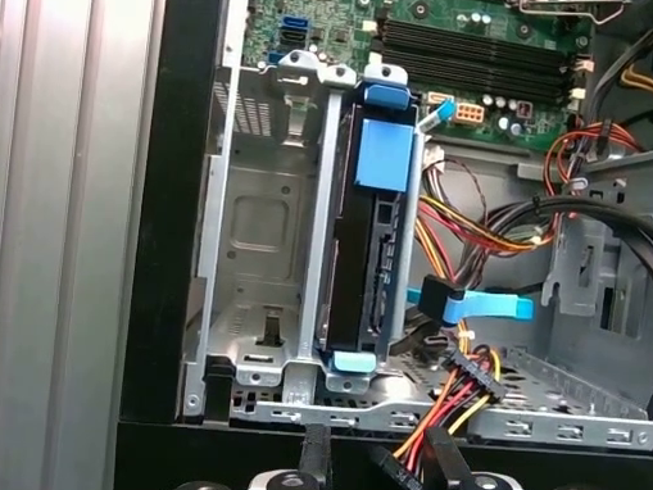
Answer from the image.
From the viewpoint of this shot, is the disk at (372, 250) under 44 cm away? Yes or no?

yes

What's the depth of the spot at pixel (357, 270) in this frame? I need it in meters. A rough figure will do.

about 0.21 m

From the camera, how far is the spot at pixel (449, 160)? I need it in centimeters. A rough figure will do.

about 36 cm

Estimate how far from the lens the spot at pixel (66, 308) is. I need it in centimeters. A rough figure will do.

about 34 cm

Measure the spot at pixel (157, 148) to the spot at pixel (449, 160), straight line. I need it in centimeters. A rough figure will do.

about 23 cm

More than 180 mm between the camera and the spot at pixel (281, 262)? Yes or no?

yes

